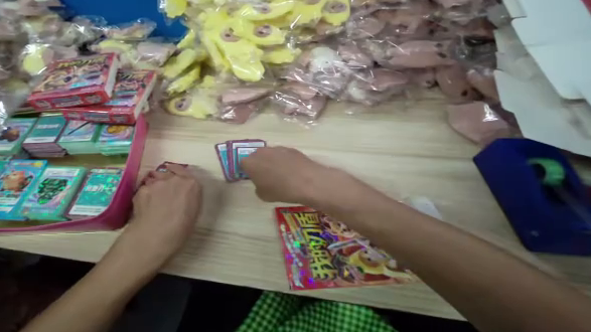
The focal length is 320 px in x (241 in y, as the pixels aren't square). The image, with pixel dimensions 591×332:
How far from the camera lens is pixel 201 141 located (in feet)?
1.686

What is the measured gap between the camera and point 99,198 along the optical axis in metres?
0.388

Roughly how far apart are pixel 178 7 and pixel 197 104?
0.745ft

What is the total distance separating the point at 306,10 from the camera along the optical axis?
50.4 centimetres

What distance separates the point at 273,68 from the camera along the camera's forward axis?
0.541 m

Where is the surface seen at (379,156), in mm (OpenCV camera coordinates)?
(127, -24, 558)

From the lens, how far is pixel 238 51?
19.42 inches

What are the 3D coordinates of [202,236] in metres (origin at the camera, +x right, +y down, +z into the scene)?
(-0.116, 0.113, 0.413)

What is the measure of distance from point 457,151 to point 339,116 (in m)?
0.178

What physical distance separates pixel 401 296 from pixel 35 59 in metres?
0.696

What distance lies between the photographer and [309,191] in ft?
1.108

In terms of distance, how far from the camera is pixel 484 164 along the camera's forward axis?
50.8 centimetres

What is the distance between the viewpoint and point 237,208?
437 millimetres

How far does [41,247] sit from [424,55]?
67.6cm

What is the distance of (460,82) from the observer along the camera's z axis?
1.951 feet

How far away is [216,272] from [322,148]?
0.290m

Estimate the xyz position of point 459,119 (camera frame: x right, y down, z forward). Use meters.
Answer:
(0.253, -0.104, 0.562)
